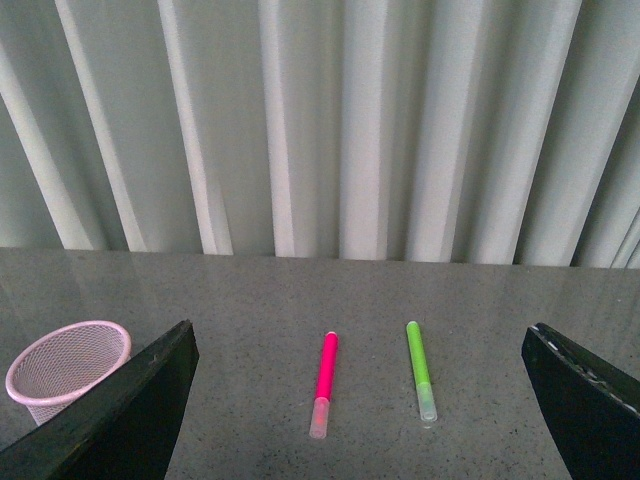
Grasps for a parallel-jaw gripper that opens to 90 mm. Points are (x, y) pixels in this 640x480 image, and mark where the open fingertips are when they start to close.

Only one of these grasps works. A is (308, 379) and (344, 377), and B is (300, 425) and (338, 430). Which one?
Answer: A

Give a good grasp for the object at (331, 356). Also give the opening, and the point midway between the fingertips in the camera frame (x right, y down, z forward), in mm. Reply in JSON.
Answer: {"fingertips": [[309, 378], [343, 381]], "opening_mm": 37, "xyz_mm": [6, 146, 429]}

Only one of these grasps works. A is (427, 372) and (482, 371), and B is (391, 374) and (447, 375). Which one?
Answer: B

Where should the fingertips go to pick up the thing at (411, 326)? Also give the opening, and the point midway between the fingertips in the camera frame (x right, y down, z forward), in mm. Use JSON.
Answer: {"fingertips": [[401, 367], [435, 368]], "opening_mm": 37, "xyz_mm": [109, 138, 443]}

